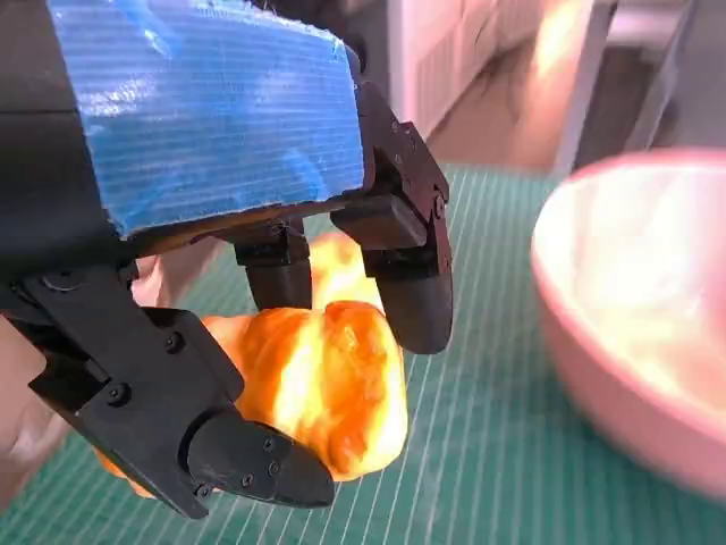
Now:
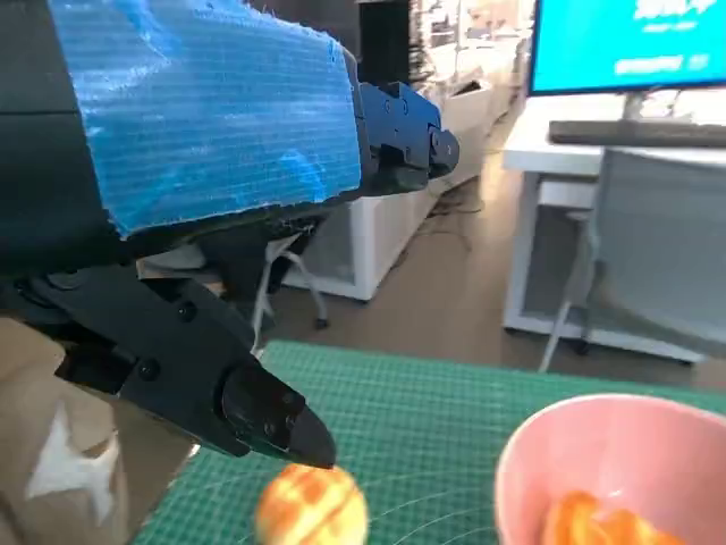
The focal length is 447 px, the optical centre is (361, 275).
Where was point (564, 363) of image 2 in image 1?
hidden
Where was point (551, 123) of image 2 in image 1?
out of view
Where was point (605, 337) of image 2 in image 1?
hidden
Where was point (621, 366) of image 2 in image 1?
hidden
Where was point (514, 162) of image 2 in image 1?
out of view
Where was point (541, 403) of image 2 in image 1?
hidden
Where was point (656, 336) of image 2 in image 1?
out of view
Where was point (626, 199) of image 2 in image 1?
out of view
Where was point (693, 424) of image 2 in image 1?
out of view
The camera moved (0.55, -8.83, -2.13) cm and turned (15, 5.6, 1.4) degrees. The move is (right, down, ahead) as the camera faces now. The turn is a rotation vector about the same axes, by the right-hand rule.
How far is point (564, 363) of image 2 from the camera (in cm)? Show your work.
In image 1: hidden, so can't triangulate
Estimated depth ≈ 137.1 cm
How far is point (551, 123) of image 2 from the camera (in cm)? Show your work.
In image 1: out of view, so can't triangulate
Estimated depth ≈ 112.8 cm
